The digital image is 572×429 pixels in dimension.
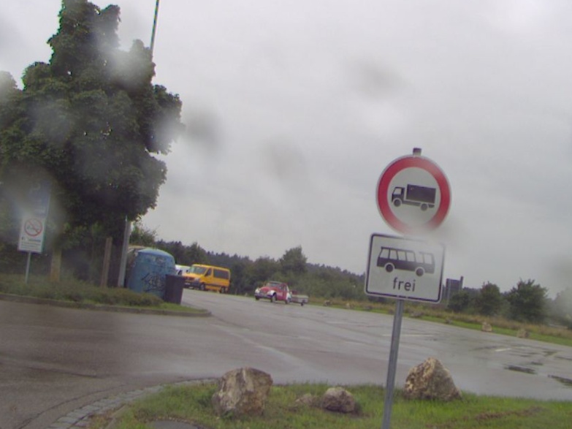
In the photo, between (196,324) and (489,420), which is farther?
(196,324)

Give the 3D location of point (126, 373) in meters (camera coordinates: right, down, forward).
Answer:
(-1.92, 1.84, 8.62)

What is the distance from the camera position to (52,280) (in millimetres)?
19567

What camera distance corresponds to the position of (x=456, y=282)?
5273 millimetres

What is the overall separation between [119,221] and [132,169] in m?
5.61

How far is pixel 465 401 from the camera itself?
29.3ft

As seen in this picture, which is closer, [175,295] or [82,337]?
[82,337]

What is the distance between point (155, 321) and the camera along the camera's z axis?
16425 millimetres

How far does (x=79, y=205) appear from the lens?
1875 centimetres

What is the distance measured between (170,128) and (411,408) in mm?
12610

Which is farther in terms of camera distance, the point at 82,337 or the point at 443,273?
the point at 82,337

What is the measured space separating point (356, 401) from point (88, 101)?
40.2ft

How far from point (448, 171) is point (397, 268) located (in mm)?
902

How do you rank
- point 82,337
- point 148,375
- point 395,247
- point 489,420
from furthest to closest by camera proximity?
1. point 82,337
2. point 148,375
3. point 489,420
4. point 395,247

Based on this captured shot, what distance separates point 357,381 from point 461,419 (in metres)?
2.00

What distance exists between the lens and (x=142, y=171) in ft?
60.4

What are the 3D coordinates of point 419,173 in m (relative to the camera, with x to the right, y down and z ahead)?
(1.00, -0.29, 5.39)

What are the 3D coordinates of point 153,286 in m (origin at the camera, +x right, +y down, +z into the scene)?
(-4.23, 2.25, 23.19)

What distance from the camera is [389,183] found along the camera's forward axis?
5357 mm

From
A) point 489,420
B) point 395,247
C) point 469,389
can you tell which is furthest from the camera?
point 469,389

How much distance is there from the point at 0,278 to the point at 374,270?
1580 centimetres

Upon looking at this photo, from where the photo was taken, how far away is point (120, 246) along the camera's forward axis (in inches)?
934

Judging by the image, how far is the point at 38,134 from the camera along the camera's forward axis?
18.2 m
